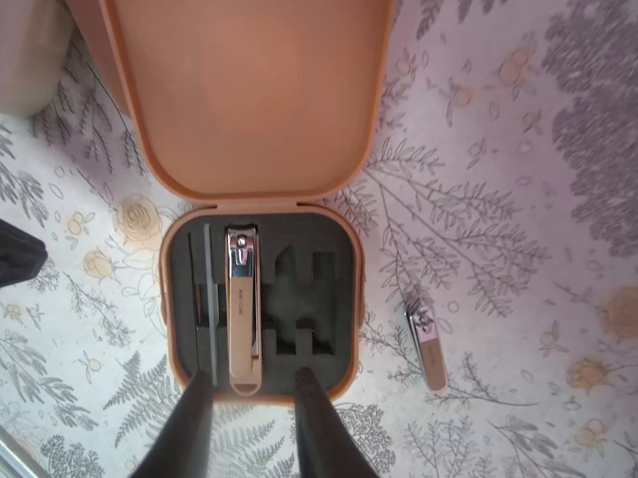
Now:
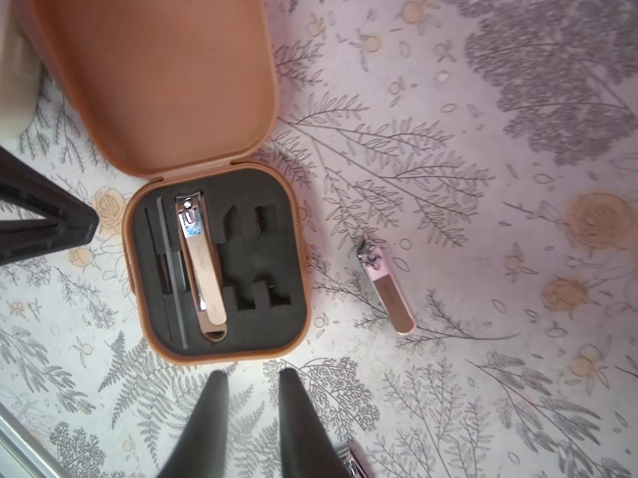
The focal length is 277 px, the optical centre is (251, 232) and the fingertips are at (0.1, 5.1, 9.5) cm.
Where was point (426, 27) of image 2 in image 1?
[520, 91]
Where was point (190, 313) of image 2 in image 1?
[223, 349]
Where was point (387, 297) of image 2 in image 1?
[429, 358]
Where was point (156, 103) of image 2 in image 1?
[222, 121]
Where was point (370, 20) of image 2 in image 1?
[465, 71]
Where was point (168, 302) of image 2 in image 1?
[201, 335]
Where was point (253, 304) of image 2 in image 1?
[293, 349]
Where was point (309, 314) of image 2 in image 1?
[353, 370]
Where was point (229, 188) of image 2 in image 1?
[288, 228]
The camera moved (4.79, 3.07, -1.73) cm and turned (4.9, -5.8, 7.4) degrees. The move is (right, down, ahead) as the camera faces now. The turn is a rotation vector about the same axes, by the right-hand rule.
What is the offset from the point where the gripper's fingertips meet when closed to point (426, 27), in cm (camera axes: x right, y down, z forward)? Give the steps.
Match in image 1: (520, 91)
Lens distortion: small
Without the rotation = (520, 91) rotated by (-4.9, 5.8, -7.4) degrees = (544, 70)
Parallax in x = 544 - 426 = 118 px
Pixels from centre = 544 - 251 = 293 px
Depth = (focal length * move right - pixels from centre * move ahead) / parallax = (277 * 4.79 - 293 * (-1.73)) / 118 = (1326.83 - (-506.89)) / 118 = 1833.72 / 118 = 15.5 cm
Right of the camera: about 9.8 cm
Down from the camera: about -10.7 cm
From the fingertips = (right, down, depth) - fingertips = (9.8, -10.7, 15.5) - (0.1, 5.1, 9.5) = (9.7, -15.8, 6.0) cm
Between the fingers? no
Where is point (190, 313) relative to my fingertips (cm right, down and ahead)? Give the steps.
Match in image 1: (223, 349)
Lens distortion: small
Without the rotation = (223, 349) rotated by (-4.9, 5.8, -7.4) degrees = (268, 379)
Parallax in x = 268 - 190 = 78 px
Pixels from centre = 268 - 251 = 17 px
Depth = (focal length * move right - pixels from centre * move ahead) / parallax = (277 * 4.79 - 17 * (-1.73)) / 78 = (1326.83 - (-29.41)) / 78 = 1356.24 / 78 = 17.4 cm
Right of the camera: about -3.8 cm
Down from the camera: about 4.8 cm
From the fingertips = (right, down, depth) - fingertips = (-3.8, 4.8, 17.4) - (0.1, 5.1, 9.5) = (-3.9, -0.3, 7.9) cm
Between the fingers? no
